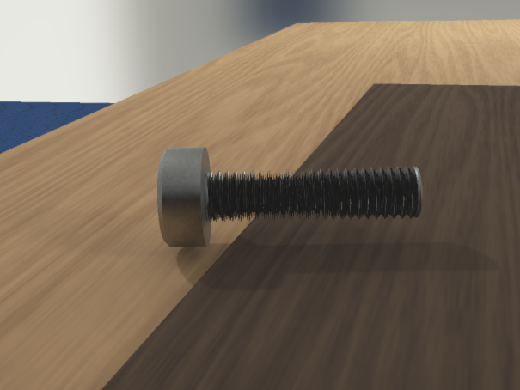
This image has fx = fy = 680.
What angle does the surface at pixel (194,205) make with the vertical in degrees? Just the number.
9
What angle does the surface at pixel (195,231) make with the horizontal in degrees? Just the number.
67
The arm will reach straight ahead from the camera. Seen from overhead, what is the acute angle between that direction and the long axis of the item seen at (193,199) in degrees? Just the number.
88
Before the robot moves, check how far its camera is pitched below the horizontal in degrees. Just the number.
18
